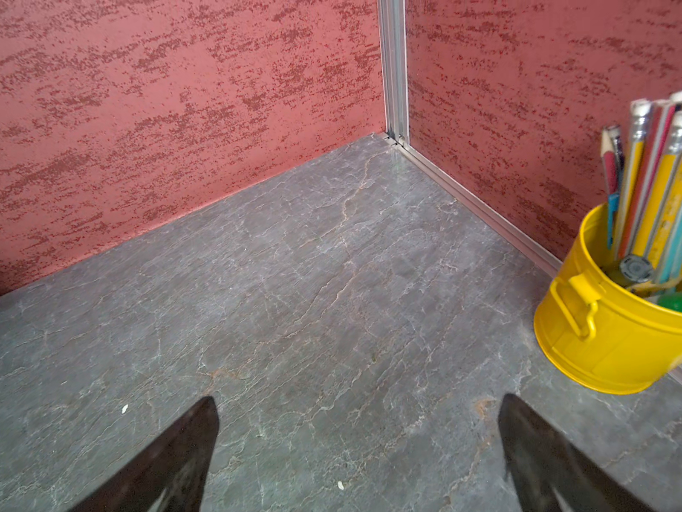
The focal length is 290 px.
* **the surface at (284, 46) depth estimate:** 43.1 cm
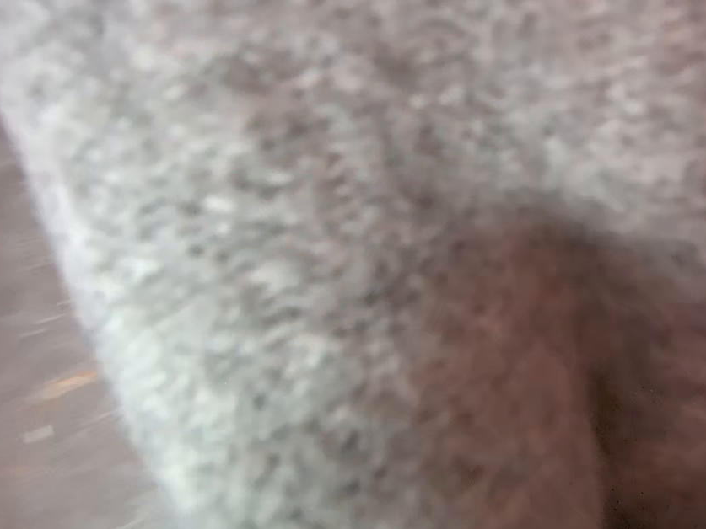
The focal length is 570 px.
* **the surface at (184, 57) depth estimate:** 5.3 cm
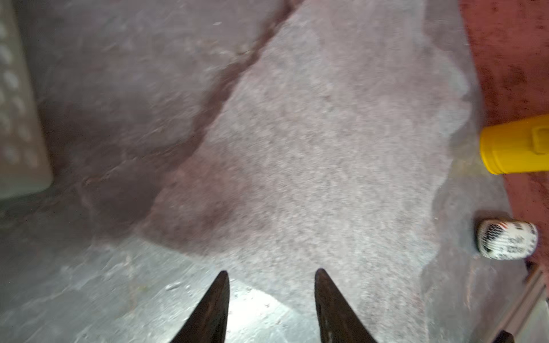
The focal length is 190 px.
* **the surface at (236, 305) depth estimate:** 17.0 cm
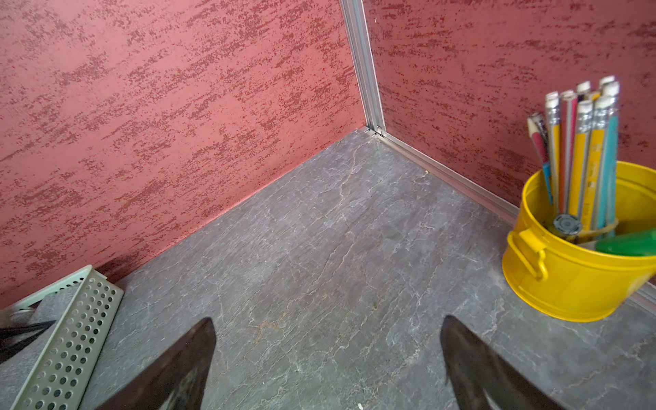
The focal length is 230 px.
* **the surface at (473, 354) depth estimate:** 7.5 cm
